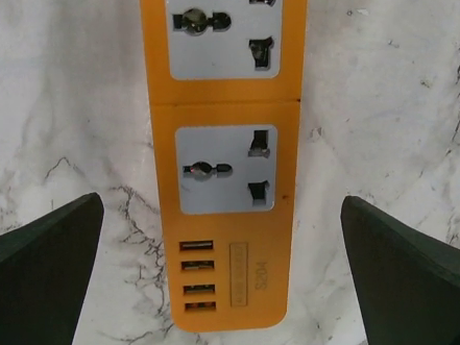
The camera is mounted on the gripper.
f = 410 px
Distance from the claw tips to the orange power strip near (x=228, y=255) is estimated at 0.022 m.
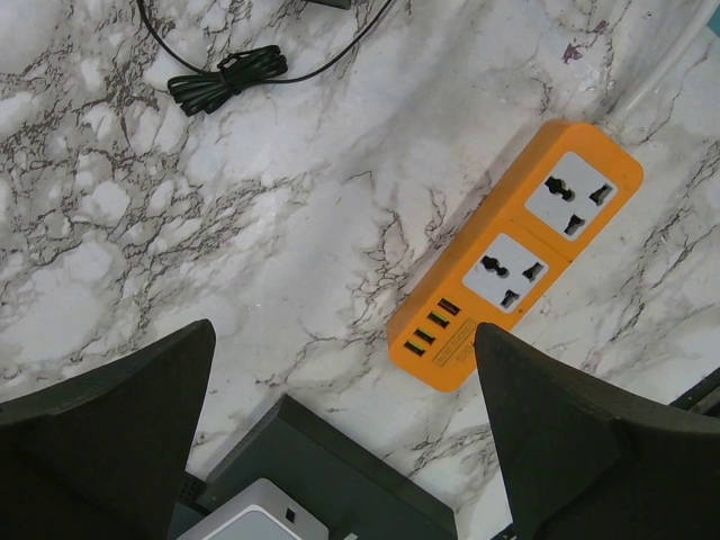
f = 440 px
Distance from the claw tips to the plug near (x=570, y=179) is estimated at 0.141 m.
